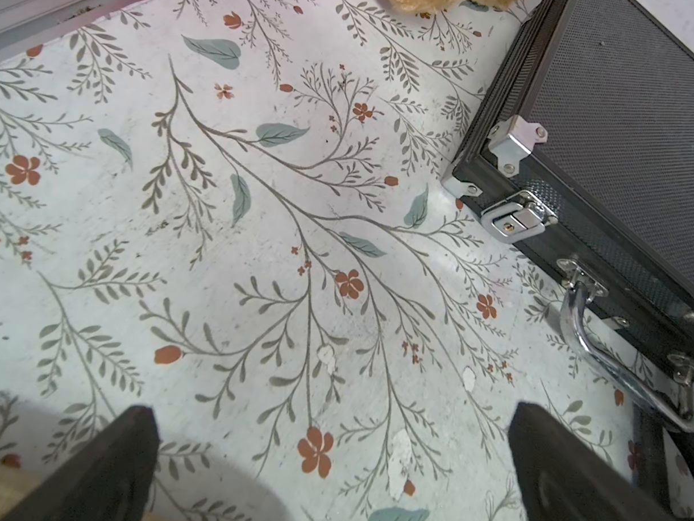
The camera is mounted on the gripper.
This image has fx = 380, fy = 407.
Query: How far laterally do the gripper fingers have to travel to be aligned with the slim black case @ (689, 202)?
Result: right: 8.1in
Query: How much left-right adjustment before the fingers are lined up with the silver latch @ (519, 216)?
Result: right: 3.9in
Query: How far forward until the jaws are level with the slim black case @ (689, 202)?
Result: about 5.6in
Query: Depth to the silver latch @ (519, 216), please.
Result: about 8.5in
